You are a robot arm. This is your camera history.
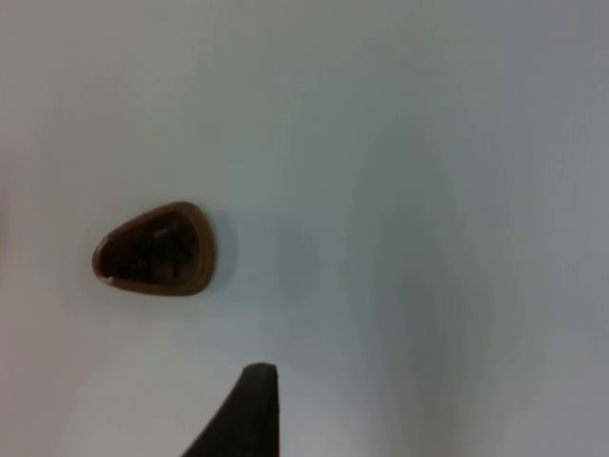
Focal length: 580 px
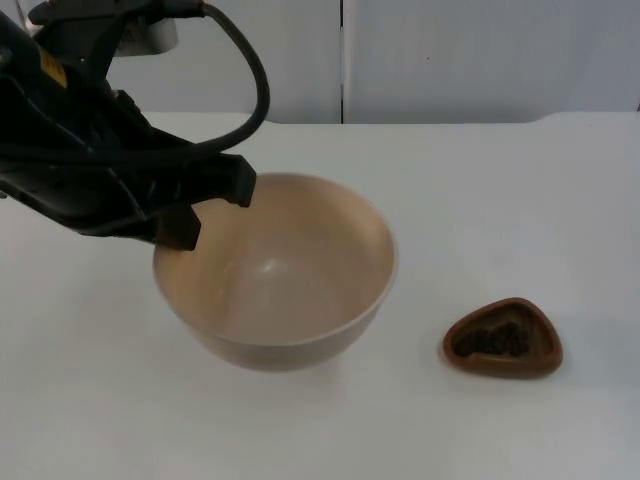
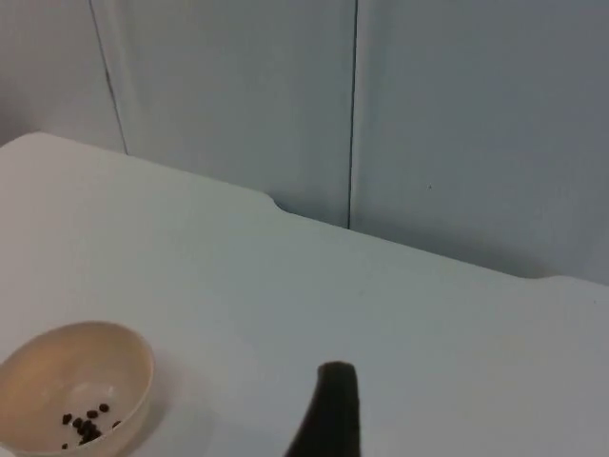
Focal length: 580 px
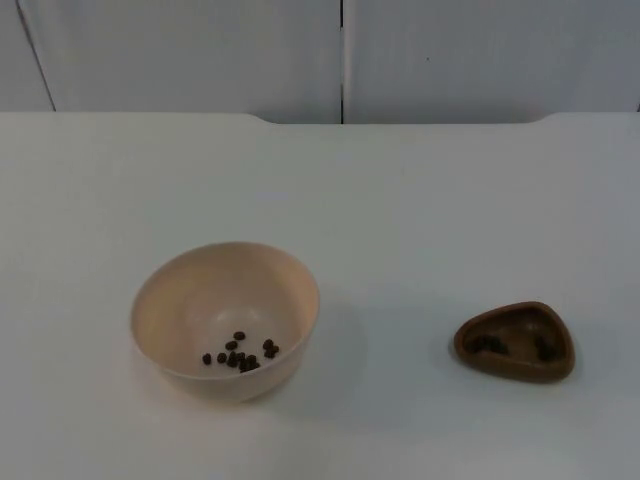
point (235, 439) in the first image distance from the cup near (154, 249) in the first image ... 38.8cm
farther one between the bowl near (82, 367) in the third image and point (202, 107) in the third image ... Point (202, 107) in the third image
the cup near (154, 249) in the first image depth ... 45.9cm
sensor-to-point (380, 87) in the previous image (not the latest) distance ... 67.6cm
